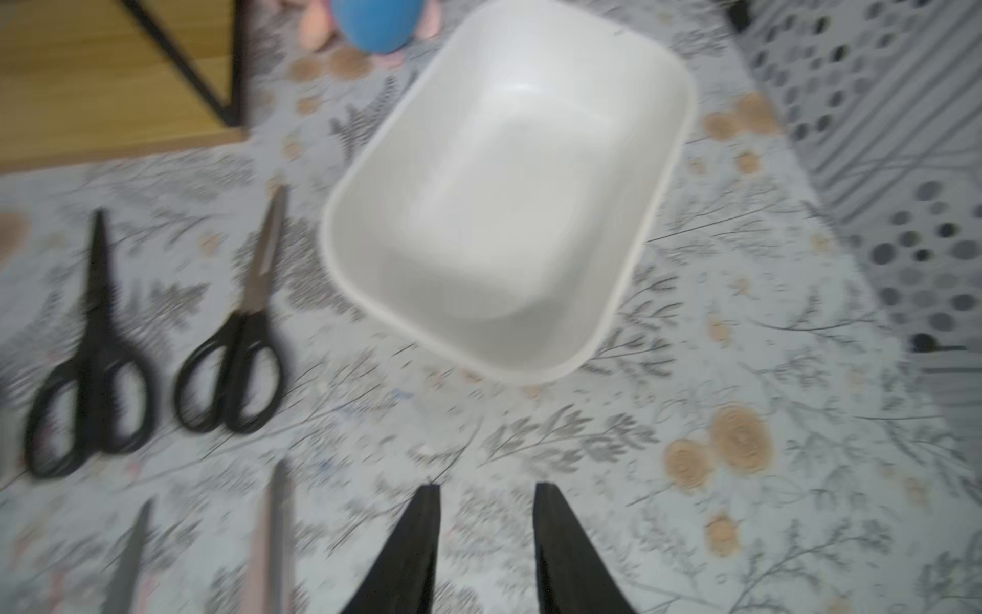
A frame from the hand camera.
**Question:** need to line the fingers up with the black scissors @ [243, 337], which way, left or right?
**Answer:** From what I can see, left.

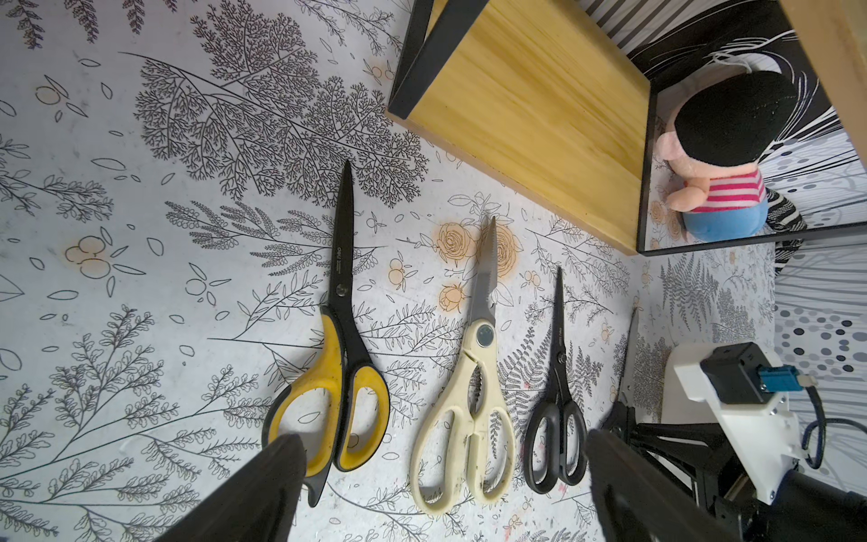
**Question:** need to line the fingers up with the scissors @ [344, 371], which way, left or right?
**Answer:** From what I can see, left.

